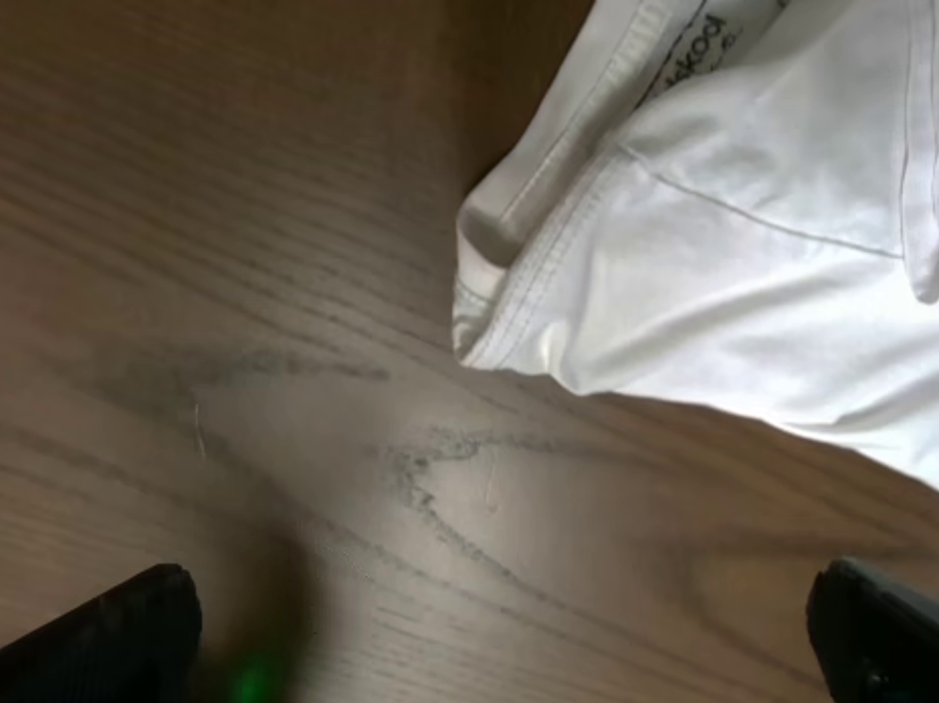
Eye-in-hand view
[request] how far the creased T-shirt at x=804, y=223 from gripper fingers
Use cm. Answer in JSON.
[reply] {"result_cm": 14.8}
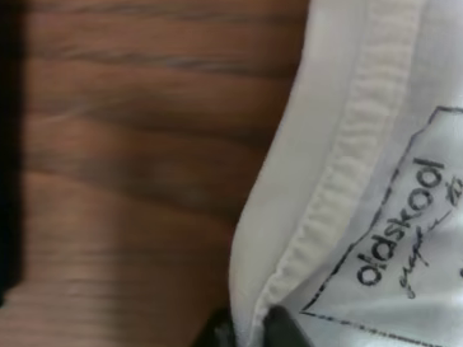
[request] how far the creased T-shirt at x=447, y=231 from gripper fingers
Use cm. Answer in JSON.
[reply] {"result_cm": 5.0}
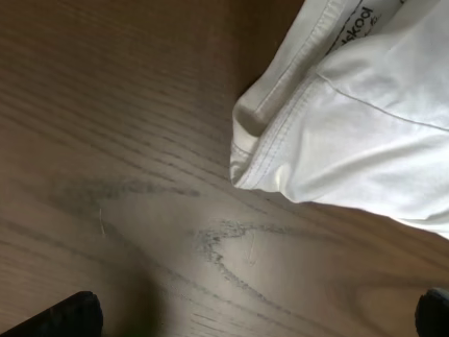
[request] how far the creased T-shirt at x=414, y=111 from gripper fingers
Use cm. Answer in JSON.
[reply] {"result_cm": 15.9}
